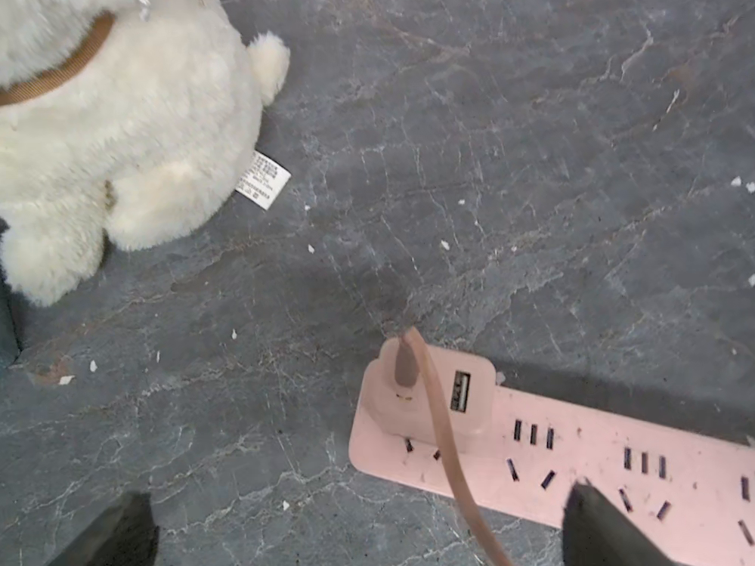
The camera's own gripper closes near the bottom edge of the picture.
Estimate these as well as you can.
Aligning the TCP with the pink adapter at <425, 393> requires a shift to the right.
Aligning the TCP with the pink power strip at <693, 497> requires a shift to the right.
Projected onto the approach axis, the distance from the fingertips to the pink power strip at <693, 497> comes to 67 millimetres.
